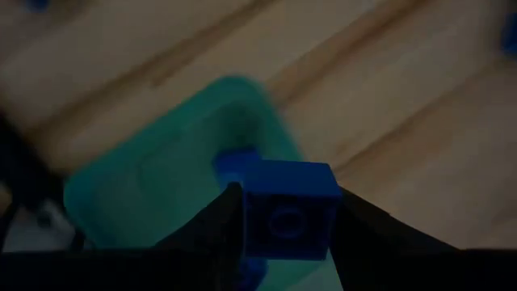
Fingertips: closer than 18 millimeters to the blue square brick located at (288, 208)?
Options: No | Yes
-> No
